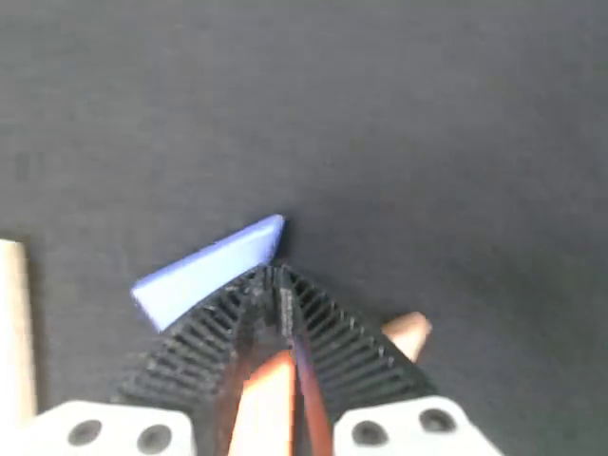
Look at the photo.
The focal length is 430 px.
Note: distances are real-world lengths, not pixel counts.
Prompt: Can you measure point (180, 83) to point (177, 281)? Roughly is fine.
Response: about 2 inches

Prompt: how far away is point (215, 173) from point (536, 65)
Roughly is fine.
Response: about 3 inches

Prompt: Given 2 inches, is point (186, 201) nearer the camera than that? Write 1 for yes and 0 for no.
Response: 0

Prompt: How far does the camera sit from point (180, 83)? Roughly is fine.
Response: about 4 inches

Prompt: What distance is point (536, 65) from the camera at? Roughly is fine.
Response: about 4 inches

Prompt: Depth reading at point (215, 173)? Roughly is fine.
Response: about 5 inches

